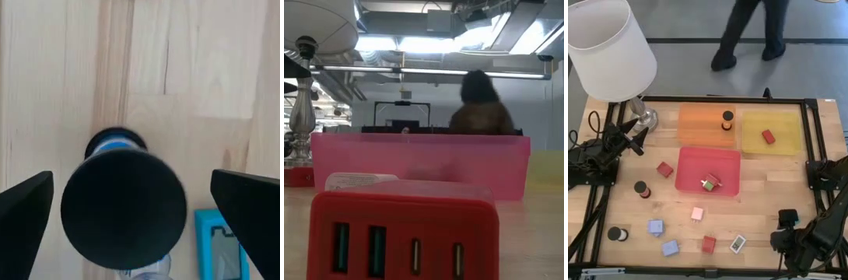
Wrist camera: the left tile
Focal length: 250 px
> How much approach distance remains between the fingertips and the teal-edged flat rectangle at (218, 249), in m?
0.05 m
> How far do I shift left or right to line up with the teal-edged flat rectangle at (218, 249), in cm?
right by 7 cm
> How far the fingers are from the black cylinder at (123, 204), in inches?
1 in
